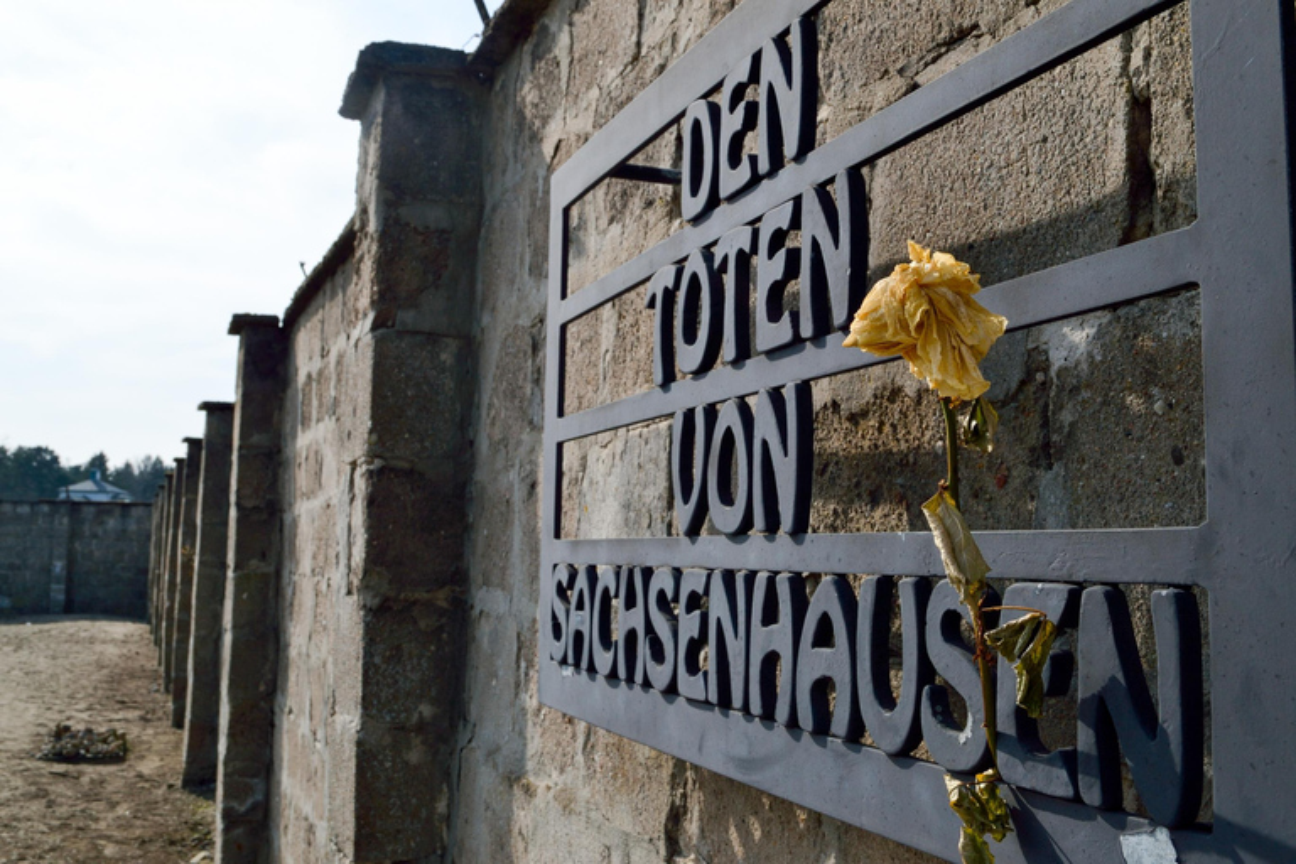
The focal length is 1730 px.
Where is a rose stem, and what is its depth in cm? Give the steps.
Pixel: (974, 604)
Endpoints: (944, 399), (998, 766)
Span in pixels = sqrt((998 - 944)^2 + (766 - 399)^2) = 371 px
True span ≈ 18.2 cm
Distance from the camera = focal length * true span / span in pixels = 1730 * 18.2 / 371 = 84.9 cm
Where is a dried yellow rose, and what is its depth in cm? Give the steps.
Pixel: (930, 323)
Endpoints: (886, 277), (989, 383)
Span in pixels = sqrt((989 - 886)^2 + (383 - 277)^2) = 148 px
True span ≈ 7.3 cm
Distance from the camera = focal length * true span / span in pixels = 1730 * 7.3 / 148 = 85.3 cm
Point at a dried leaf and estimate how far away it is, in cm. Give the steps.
Pixel: (957, 547)
Endpoints: (935, 495), (977, 599)
Span in pixels = sqrt((977 - 935)^2 + (599 - 495)^2) = 112 px
True span ≈ 5.5 cm
Distance from the camera = focal length * true span / span in pixels = 1730 * 5.5 / 112 = 85.0 cm
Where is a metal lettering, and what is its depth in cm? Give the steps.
Pixel: (1134, 707)
Endpoints: (1123, 594), (1156, 820)
Span in pixels = sqrt((1156 - 1123)^2 + (820 - 594)^2) = 228 px
True span ≈ 10.4 cm
Distance from the camera = focal length * true span / span in pixels = 1730 * 10.4 / 228 = 78.9 cm
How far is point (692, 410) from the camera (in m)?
1.170
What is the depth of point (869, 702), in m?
0.943
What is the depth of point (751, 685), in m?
1.058
